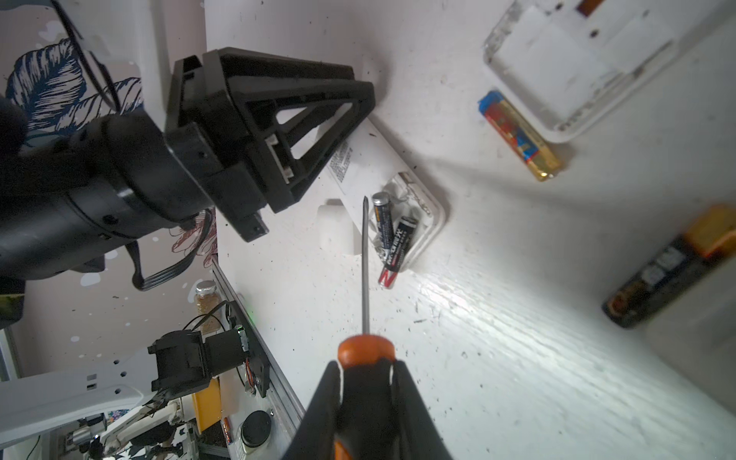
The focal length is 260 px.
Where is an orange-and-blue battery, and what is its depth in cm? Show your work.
Pixel: (499, 112)
Edge pixels: (486, 95), (554, 175)
Span in the image = √((554 − 486)² + (175 − 95)²) = 105 px
True span ≈ 4.2 cm
Distance from the camera = focal length × true span ÷ span in the image = 260 × 4.2 ÷ 105 = 10.4 cm
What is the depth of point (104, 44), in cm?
10.4
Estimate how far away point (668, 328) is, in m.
0.081
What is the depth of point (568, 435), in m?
0.109
